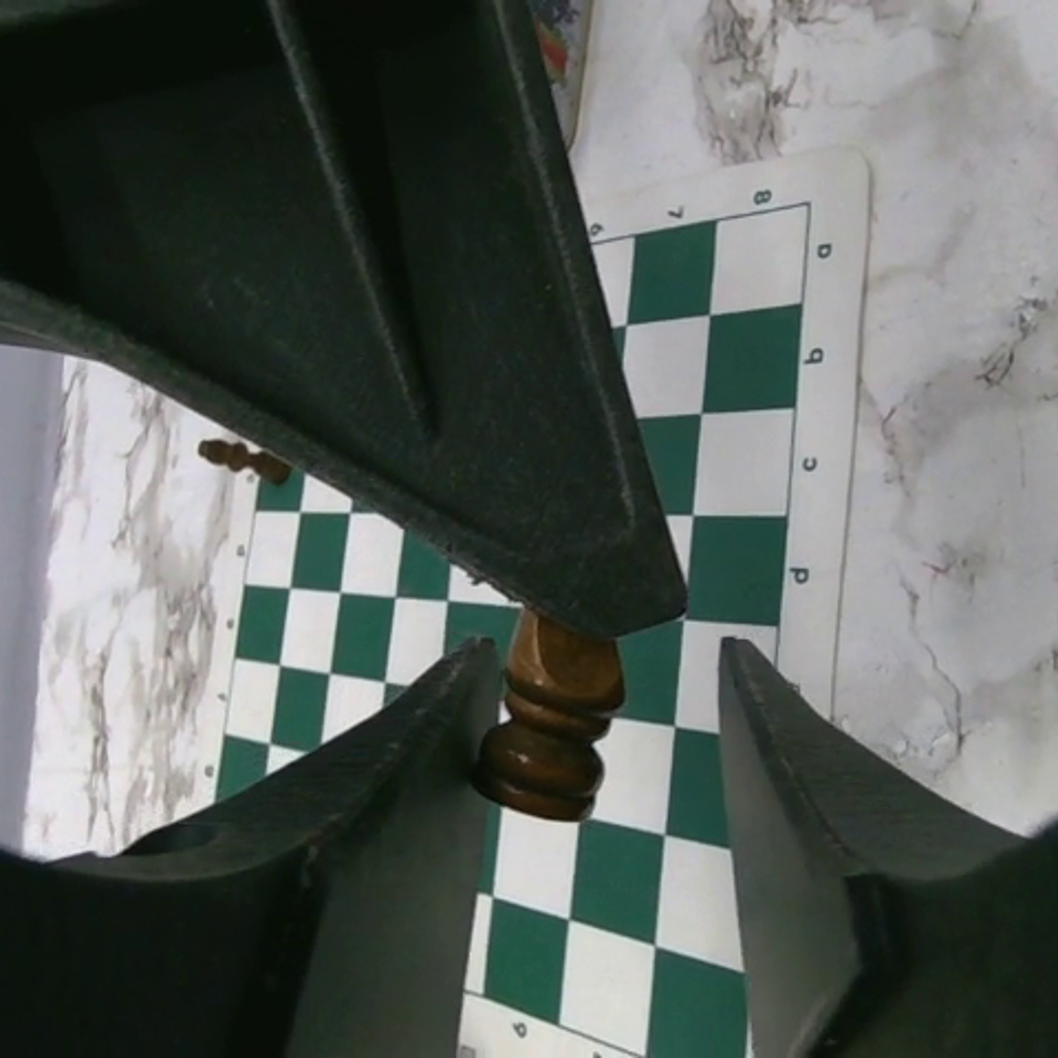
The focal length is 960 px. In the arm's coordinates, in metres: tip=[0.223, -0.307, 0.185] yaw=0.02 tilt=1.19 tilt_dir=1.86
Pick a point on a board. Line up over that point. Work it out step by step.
Board: at (602, 975)
Spot straight below the gripper: (944, 711)
Error right in the picture: about -0.127 m
Error up in the picture: about -0.086 m
Picture right, in the arm's axes = (cos(yaw), sin(yaw)) = (cos(0.02), sin(0.02)) = (1.000, 0.020)
Picture up, in the arm's axes = (-sin(yaw), cos(yaw)) = (-0.020, 1.000)
Move = error right * picture right + error up * picture up = -0.127 * (1.000, 0.020) + (-0.086) * (-0.020, 1.000) = (-0.125, -0.089) m
Target = tip + move = (0.223, -0.307) + (-0.125, -0.089) = (0.098, -0.396) m
Length of the move = sqrt((-0.125)^2 + (-0.089)^2) = 0.153 m
Lined up already (within 0.02 m)? 0.153 >= 0.02, so no
